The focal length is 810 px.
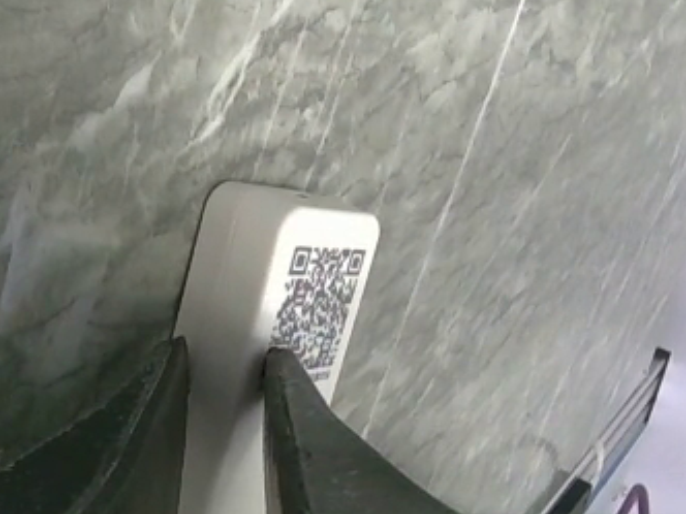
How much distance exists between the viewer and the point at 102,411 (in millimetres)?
103

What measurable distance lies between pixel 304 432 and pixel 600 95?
0.26 meters

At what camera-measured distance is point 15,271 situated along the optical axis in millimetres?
117

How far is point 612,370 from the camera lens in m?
0.55

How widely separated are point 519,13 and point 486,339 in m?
0.13

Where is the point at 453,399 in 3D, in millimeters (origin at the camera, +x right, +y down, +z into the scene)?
(40, 53, 303)

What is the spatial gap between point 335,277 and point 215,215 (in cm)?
2.7

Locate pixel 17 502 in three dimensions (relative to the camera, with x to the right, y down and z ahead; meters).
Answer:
(-0.031, 0.023, 0.073)

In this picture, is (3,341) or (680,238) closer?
(3,341)

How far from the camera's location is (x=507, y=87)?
0.807 feet

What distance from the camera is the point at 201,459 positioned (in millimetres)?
146

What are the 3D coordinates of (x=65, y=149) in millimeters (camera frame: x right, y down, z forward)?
(-42, -16, 118)

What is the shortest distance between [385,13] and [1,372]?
11.0cm

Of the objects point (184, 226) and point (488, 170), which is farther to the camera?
point (488, 170)

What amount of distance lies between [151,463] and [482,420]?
0.883 feet

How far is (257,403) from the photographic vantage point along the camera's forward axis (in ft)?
0.48

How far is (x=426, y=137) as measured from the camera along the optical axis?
214mm

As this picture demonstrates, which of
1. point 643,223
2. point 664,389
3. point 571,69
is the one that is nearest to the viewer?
point 571,69

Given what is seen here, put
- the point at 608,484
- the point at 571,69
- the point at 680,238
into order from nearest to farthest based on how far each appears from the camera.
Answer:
1. the point at 571,69
2. the point at 680,238
3. the point at 608,484

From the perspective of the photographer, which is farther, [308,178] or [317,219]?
[308,178]

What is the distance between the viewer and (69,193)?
4.76 inches

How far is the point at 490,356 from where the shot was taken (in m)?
0.32

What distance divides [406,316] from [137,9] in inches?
5.59
